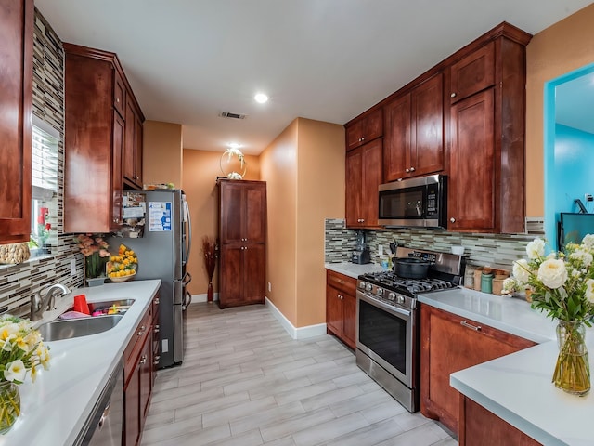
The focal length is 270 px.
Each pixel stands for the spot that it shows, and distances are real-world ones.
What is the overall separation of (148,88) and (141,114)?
670 millimetres

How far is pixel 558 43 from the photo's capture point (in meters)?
1.71

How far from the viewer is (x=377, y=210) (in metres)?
2.97

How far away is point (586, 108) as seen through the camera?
8.75 ft

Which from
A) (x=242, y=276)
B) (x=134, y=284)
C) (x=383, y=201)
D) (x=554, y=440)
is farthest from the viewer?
(x=242, y=276)

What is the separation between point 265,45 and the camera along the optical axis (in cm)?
196

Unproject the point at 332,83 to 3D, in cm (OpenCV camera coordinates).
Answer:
(33, -129, 250)

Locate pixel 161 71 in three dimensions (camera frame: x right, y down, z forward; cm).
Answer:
(-115, -129, 230)

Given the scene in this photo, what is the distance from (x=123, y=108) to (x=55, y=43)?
1.96 ft

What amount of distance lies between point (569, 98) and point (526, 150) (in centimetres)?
132

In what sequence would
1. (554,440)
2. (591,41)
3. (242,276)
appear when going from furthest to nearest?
(242,276) > (591,41) > (554,440)

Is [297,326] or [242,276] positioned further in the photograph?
[242,276]

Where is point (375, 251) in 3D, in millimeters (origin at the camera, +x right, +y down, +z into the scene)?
(1002, 362, 3459)

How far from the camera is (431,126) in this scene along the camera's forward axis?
2309mm

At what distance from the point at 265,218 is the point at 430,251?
2.75 metres

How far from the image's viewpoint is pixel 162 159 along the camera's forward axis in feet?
11.2

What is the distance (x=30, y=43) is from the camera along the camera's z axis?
3.48 feet

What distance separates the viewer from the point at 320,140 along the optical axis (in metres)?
3.43

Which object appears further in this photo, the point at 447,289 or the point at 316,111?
the point at 316,111

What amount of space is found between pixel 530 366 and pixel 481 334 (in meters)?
0.56

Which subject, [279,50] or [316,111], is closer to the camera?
[279,50]

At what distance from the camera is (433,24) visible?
69.3 inches

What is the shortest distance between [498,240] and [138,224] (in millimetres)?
3046
